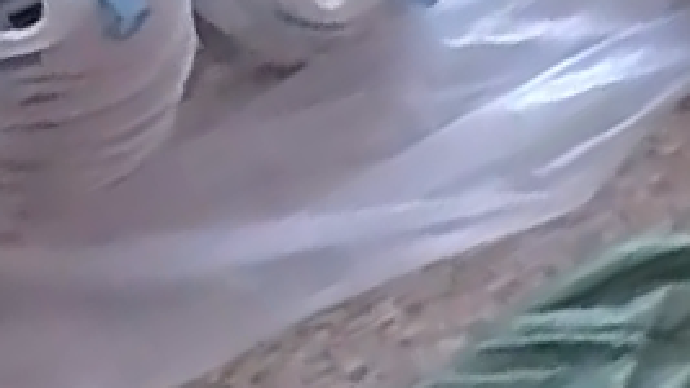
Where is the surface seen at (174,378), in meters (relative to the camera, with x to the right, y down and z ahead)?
(-0.102, 0.110, 0.887)

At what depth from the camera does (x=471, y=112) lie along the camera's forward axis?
3.157 feet

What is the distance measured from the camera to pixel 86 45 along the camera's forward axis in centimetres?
75.5

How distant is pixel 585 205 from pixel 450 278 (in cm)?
10.9

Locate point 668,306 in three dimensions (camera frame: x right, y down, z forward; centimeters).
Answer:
(19.5, 6.8, 89.8)

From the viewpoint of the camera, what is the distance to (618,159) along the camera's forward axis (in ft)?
3.215

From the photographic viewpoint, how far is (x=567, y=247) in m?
0.954

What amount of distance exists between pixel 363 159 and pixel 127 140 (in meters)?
0.201

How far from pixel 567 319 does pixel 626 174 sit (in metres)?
0.135

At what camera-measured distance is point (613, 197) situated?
97.6 cm

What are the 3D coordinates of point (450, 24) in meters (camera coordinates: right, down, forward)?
(0.070, -0.112, 0.978)

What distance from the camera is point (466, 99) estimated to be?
991 millimetres

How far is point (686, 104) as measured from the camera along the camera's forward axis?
100.2cm

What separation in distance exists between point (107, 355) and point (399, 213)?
19.6 cm

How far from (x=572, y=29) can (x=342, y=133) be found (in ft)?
0.563

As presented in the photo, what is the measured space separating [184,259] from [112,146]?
10.2 cm

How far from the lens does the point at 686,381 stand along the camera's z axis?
87.9 centimetres

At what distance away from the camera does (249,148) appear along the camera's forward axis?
38.61 inches
